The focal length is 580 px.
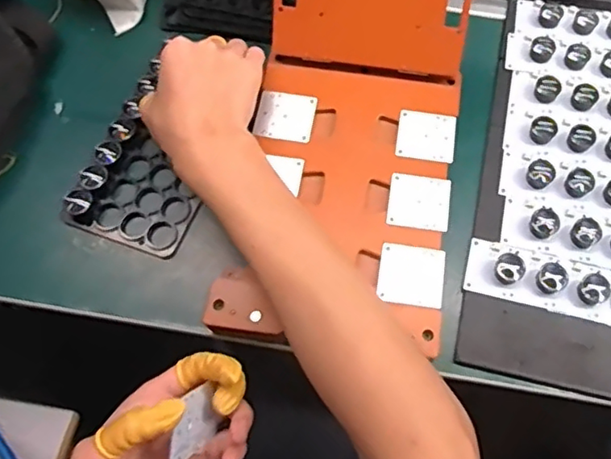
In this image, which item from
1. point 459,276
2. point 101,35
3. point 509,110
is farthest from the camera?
point 101,35

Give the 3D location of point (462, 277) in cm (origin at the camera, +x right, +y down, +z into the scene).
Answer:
(12.6, 3.9, 46.4)

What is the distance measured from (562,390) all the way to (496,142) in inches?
8.29

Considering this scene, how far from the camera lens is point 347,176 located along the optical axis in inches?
18.55

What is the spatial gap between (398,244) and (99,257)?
0.841 feet

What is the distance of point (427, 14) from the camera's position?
1.512 feet

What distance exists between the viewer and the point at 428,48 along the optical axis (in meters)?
0.475

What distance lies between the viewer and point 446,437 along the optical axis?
0.312 metres

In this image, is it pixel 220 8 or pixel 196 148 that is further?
pixel 220 8

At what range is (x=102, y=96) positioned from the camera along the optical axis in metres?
0.565

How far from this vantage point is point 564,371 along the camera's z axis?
436 millimetres

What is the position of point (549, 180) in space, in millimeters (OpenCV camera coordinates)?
(204, -41, 469)

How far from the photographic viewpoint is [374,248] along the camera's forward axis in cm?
44.9

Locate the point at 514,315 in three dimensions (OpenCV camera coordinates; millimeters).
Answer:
(165, 68, 452)

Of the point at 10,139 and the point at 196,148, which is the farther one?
the point at 10,139

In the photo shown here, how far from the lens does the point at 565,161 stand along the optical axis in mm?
487

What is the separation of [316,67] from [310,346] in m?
0.263

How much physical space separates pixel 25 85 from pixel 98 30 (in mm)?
90

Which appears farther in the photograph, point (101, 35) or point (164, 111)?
point (101, 35)

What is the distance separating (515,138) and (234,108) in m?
0.250

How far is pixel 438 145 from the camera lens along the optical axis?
474 millimetres

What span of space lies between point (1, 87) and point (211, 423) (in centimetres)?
33.7

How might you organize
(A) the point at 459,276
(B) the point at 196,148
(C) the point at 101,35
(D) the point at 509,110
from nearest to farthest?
(B) the point at 196,148 → (A) the point at 459,276 → (D) the point at 509,110 → (C) the point at 101,35
